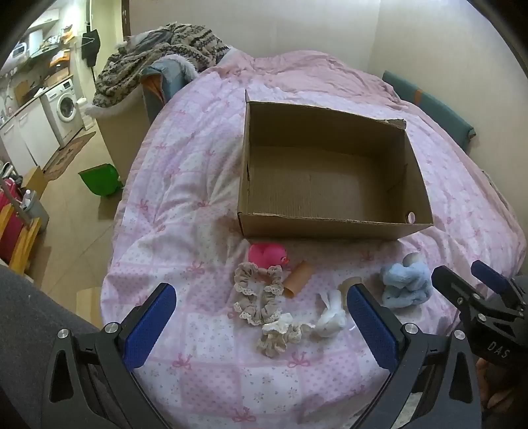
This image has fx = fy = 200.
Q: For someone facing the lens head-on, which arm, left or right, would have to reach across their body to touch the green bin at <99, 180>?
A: left
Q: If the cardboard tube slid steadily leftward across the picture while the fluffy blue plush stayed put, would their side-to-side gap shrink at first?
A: no
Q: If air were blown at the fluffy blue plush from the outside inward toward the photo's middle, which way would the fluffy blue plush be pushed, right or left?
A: left
